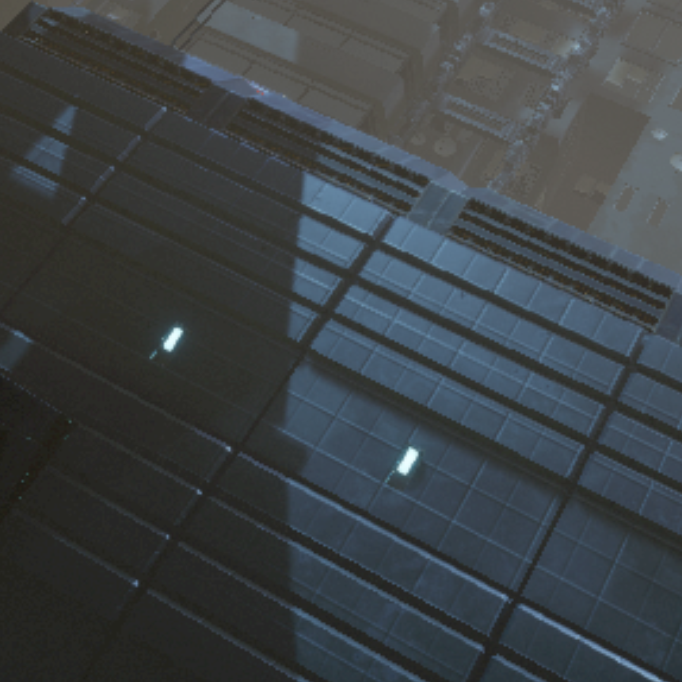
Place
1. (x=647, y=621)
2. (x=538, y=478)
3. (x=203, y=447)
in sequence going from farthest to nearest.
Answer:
(x=203, y=447), (x=538, y=478), (x=647, y=621)

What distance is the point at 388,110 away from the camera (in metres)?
31.1

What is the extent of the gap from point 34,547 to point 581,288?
38.4 ft

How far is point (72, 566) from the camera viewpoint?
48.3 ft

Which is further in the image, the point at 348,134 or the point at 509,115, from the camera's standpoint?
the point at 509,115

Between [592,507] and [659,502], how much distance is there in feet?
4.06

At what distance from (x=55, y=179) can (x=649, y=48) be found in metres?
26.9

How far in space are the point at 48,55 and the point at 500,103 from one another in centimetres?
1942

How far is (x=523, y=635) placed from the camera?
12.6 m

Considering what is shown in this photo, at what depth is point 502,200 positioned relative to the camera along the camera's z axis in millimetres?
17408

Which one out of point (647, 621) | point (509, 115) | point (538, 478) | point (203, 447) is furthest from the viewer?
point (509, 115)

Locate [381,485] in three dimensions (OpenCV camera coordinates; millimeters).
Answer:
(858, 2772, 14463)

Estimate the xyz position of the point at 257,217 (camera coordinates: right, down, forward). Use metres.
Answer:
(-1.60, -2.61, 17.23)

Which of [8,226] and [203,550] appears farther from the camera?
[8,226]

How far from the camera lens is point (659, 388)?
45.9 ft

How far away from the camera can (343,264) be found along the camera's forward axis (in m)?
16.4

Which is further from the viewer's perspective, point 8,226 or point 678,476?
point 8,226

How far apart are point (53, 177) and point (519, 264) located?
10.4 metres

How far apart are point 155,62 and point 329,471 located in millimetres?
11586

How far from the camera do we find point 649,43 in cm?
3353

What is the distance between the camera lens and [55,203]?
718 inches

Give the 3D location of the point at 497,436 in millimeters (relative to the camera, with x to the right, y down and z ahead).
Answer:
(3062, 1839, 14222)

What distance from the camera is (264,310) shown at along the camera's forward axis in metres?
16.3
